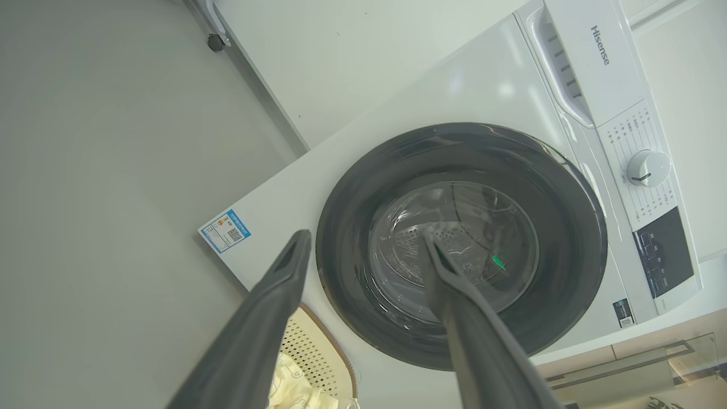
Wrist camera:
What's the minimum gripper opening that fits around the control knob at (647, 168)?
=> About 5.9 cm.
Along the viewing direction, how far away is the control knob at (647, 168)?
=> About 38.4 cm.
